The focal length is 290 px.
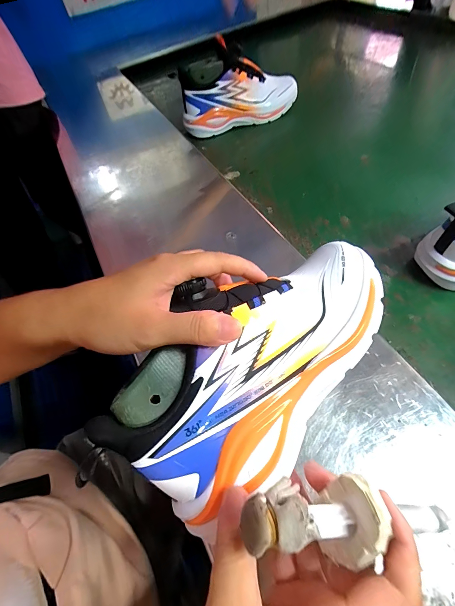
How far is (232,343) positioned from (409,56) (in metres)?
1.016

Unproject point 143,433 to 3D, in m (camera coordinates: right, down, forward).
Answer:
(-0.052, 0.081, 0.183)

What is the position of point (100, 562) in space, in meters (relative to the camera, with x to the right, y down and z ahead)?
(-0.119, 0.243, 0.276)

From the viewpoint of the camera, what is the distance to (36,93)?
0.639m

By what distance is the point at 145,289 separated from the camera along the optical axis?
19.2 centimetres

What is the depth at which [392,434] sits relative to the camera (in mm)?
253

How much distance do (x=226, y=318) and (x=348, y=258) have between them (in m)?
0.133

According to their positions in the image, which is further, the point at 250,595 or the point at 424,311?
the point at 424,311

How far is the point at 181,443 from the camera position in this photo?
7.18 inches

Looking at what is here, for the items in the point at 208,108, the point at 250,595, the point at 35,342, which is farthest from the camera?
the point at 208,108

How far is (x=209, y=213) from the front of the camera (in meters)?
0.892

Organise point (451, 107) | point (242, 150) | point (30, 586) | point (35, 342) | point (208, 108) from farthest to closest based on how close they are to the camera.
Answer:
point (451, 107), point (242, 150), point (208, 108), point (30, 586), point (35, 342)

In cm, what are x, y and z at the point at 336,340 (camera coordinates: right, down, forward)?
(7.9, 2.7, 21.3)

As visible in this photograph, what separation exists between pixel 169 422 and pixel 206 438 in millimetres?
25

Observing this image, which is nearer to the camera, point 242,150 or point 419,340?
point 419,340

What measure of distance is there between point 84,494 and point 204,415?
26.4cm

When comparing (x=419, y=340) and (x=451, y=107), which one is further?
(x=451, y=107)

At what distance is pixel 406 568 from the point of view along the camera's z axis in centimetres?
13.7

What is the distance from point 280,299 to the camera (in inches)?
9.08

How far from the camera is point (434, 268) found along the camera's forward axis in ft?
1.130

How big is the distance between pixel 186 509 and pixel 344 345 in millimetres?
150

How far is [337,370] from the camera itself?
21.2 cm

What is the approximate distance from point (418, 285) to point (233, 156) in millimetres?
489
